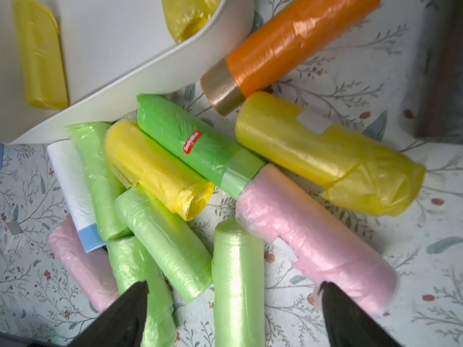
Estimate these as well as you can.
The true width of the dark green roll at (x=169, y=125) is 4.4 centimetres.
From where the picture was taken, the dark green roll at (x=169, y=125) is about 20.7 centimetres away.
